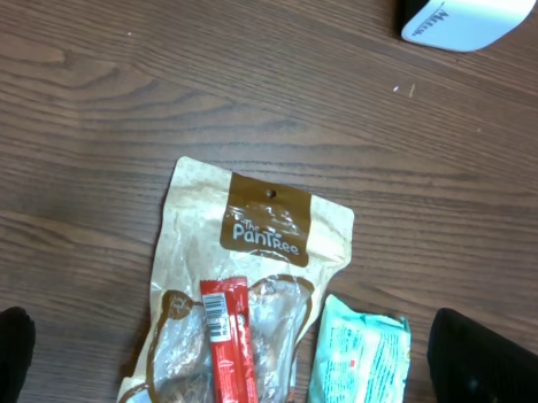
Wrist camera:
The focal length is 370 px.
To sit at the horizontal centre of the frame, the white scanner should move left.
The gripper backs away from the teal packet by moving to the left.
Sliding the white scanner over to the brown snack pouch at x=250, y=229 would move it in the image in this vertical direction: down.
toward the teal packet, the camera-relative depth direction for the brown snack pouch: closer
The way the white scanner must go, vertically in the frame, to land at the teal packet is down.
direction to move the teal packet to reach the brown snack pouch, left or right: left
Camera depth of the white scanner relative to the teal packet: farther.
